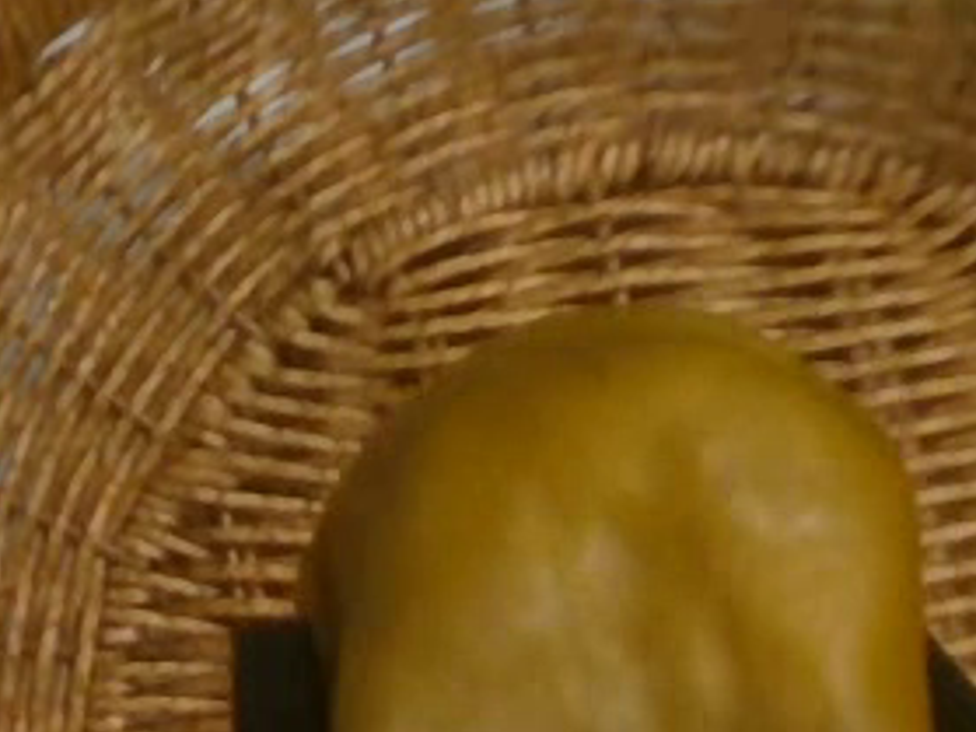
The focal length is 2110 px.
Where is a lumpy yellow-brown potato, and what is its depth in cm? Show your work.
Position in the image: (638, 677)
Endpoints: (330, 729), (928, 663)
Size in the image = √((928 - 330)² + (729 - 663)²) = 602 px
Real size ≈ 4.3 cm
Distance = focal length · real size / size in the image = 2110 · 4.3 / 602 = 15.1 cm
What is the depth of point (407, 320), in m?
0.320
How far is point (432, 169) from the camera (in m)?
0.320
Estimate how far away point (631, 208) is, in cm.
31.8
